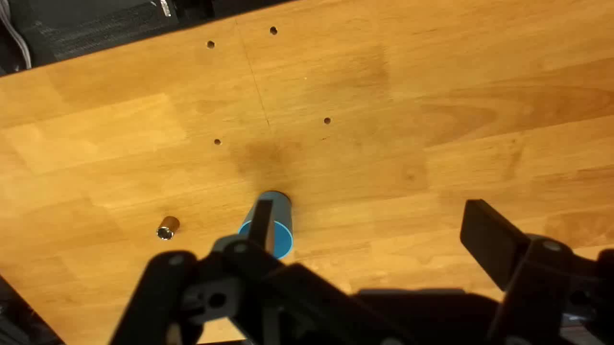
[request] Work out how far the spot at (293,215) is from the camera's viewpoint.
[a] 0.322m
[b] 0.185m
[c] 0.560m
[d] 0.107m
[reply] c
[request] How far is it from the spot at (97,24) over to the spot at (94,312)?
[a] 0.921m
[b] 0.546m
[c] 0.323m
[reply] a
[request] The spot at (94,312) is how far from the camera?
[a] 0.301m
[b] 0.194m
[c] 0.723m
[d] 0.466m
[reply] c
